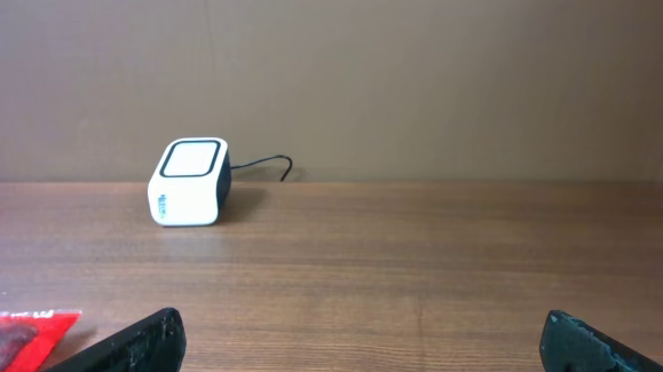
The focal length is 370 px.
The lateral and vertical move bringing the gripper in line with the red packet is 27.4 cm left and 15.9 cm down.
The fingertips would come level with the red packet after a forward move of 15.4 cm.
